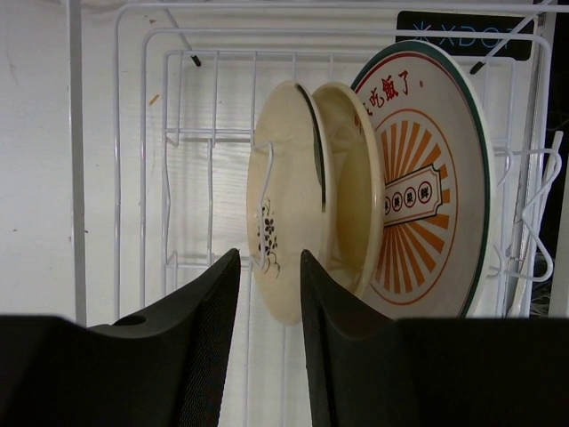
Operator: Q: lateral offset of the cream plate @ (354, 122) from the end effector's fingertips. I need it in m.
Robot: 0.042m to the right.
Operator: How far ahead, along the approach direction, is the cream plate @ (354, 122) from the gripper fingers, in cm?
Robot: Approx. 7.2cm.
